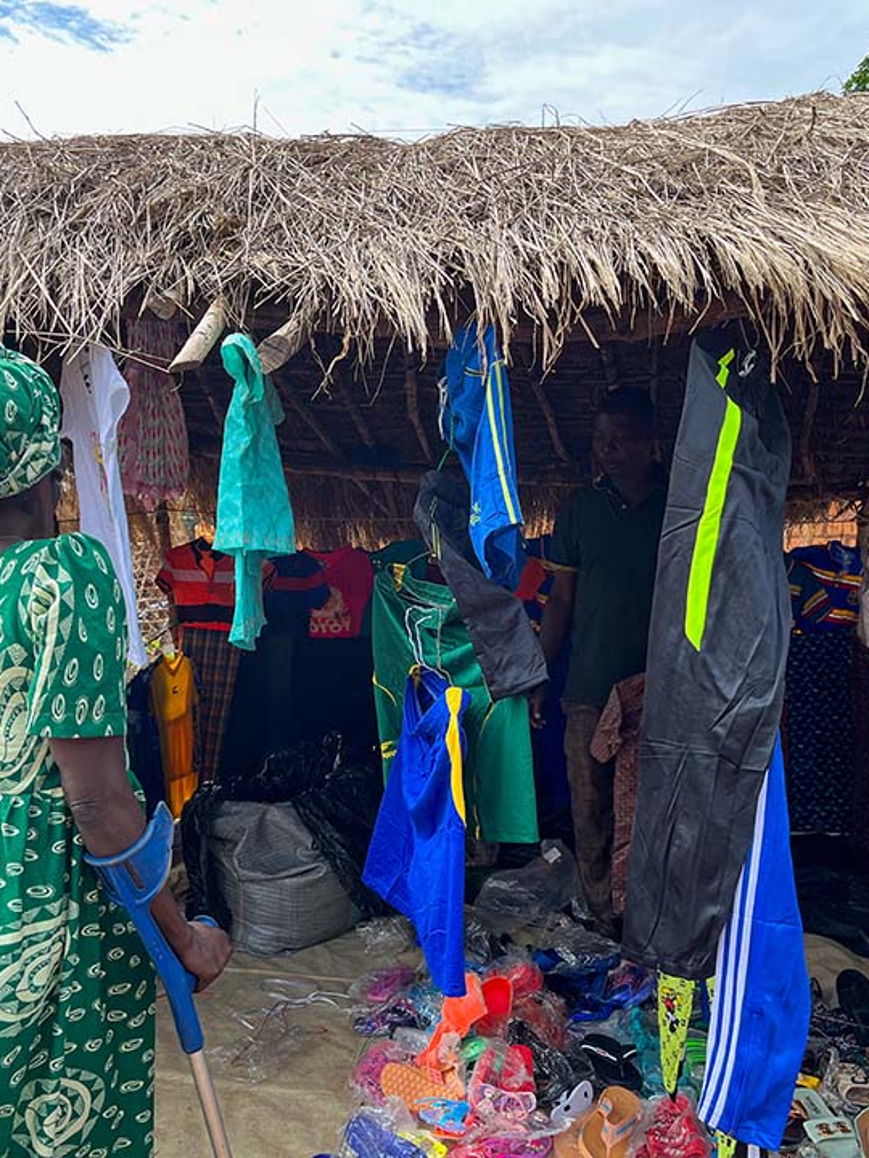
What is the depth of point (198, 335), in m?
2.474
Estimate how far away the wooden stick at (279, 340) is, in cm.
253.3
